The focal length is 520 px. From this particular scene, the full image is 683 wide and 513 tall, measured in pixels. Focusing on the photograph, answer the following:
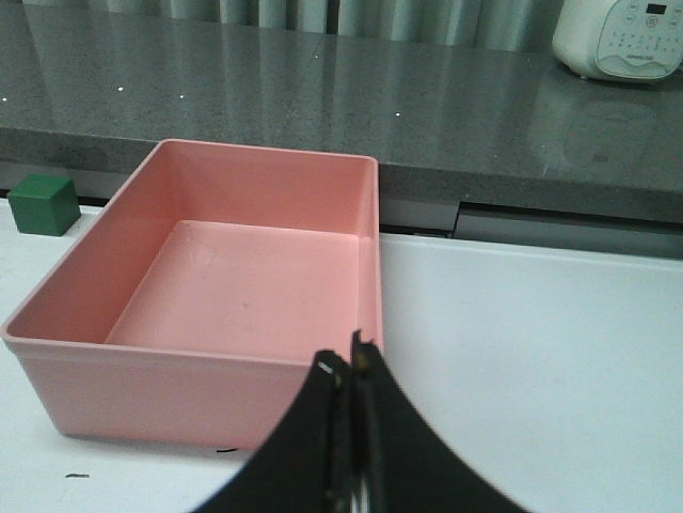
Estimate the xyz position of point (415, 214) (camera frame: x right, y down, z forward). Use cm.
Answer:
(9.5, -3.6, 64.3)

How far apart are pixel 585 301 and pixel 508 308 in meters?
0.088

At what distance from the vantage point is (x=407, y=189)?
613 millimetres

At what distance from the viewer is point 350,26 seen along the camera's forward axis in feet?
3.659

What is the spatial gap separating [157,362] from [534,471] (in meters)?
0.279

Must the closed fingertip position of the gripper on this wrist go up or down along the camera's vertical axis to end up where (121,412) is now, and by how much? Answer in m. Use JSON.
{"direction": "down", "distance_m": 0.082}

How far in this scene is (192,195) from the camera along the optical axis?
0.606 metres

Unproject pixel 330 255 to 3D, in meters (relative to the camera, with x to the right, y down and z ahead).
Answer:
(-0.009, 0.013, 0.588)

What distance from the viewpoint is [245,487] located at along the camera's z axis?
6.7cm

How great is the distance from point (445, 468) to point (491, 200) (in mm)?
571

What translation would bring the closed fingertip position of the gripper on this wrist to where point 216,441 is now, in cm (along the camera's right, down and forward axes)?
(-9.0, 10.9, 26.2)

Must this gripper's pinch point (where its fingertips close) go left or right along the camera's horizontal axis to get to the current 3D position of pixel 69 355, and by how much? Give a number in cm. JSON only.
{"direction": "left", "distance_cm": 16.8}

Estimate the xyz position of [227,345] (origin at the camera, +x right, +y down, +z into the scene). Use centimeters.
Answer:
(-9.7, 8.9, 46.1)

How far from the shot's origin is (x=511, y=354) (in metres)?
0.488

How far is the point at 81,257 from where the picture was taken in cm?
41.1

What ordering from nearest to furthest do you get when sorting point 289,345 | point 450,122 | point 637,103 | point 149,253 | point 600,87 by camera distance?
point 289,345 → point 149,253 → point 450,122 → point 637,103 → point 600,87

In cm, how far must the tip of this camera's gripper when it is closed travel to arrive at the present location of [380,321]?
24.4

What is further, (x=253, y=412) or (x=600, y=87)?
(x=600, y=87)

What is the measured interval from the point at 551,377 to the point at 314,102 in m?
0.486

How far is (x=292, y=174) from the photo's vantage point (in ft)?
1.921

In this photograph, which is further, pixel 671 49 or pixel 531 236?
pixel 671 49

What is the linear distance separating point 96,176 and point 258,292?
10.34 inches

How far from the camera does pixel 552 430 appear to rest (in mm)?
420

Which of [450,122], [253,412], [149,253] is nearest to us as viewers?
[253,412]

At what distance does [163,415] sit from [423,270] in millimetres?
321

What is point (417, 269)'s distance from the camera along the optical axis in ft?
1.921

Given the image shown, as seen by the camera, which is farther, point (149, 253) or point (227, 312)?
point (149, 253)
